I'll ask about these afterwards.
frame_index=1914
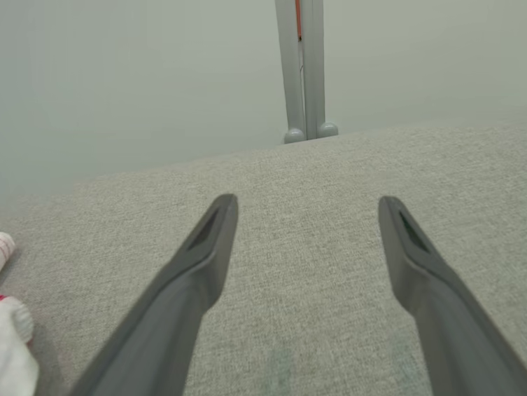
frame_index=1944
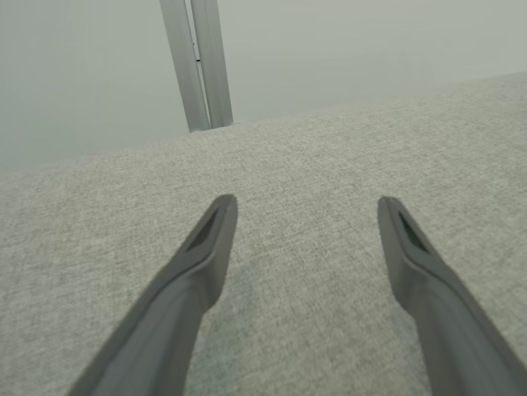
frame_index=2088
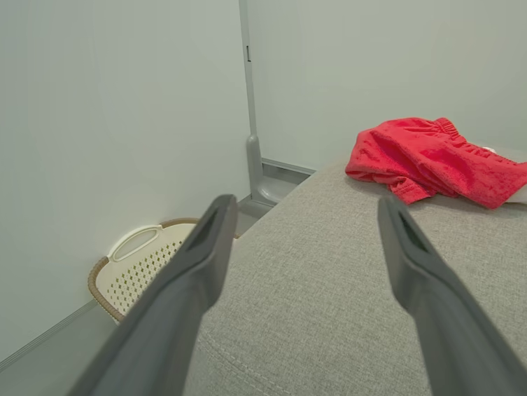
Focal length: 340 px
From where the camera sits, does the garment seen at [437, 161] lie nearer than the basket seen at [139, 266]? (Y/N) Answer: Y
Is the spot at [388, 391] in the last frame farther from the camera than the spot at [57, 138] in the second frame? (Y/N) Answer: N
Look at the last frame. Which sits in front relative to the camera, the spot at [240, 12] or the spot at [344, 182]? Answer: the spot at [344, 182]
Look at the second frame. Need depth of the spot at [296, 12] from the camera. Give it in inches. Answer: 20.7 inches
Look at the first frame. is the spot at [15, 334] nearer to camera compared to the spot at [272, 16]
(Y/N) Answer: Y
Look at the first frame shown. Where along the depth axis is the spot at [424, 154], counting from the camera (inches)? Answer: 10.2 inches
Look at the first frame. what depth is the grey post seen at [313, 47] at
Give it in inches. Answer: 22.0 inches
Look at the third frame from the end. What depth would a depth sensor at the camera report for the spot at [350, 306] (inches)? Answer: 6.0 inches
